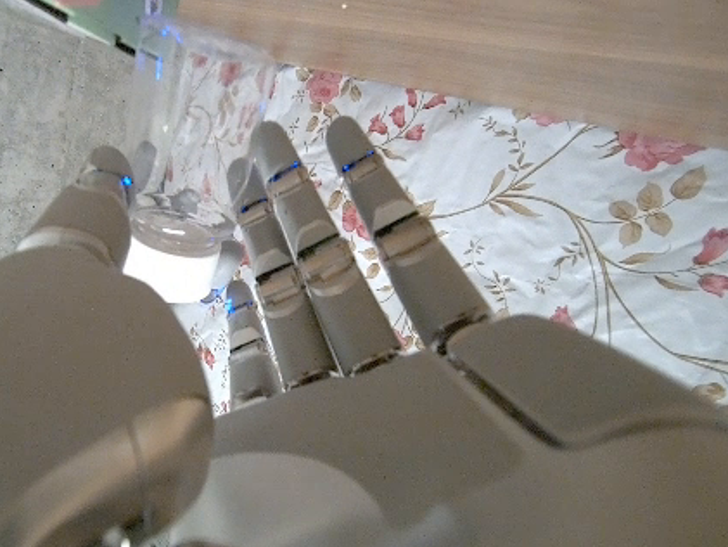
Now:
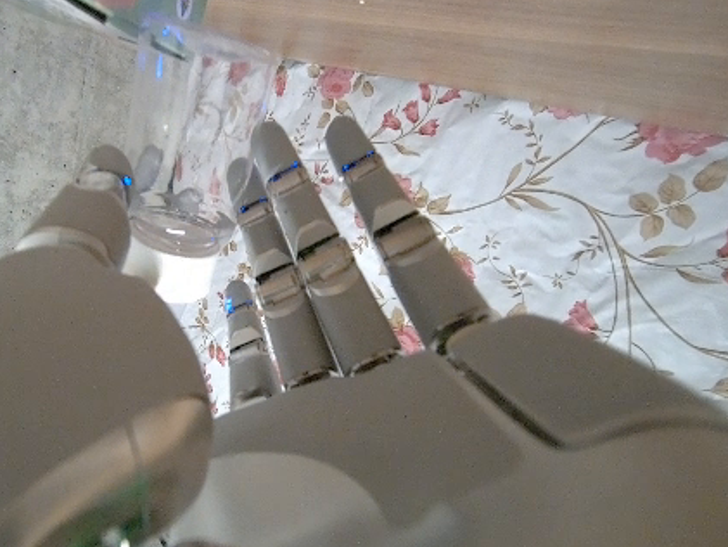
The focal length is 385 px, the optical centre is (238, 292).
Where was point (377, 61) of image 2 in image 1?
[364, 66]
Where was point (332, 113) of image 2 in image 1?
[321, 116]
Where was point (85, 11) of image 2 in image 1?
[44, 10]
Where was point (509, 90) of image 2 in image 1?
[493, 97]
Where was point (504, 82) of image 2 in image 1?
[488, 88]
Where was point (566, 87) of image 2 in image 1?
[547, 94]
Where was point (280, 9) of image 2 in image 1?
[267, 12]
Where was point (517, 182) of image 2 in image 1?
[501, 188]
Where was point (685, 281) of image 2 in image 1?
[663, 288]
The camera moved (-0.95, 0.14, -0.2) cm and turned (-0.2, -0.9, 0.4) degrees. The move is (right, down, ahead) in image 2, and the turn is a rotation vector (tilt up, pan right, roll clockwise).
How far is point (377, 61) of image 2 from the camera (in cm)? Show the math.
In image 1: (364, 66)
Lens distortion: small, but non-square pixels can throw off triangulation
Depth by eye ≈ 44.9 cm
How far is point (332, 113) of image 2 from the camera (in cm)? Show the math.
In image 1: (321, 116)
Lens distortion: small, but non-square pixels can throw off triangulation
Depth by eye ≈ 58.2 cm
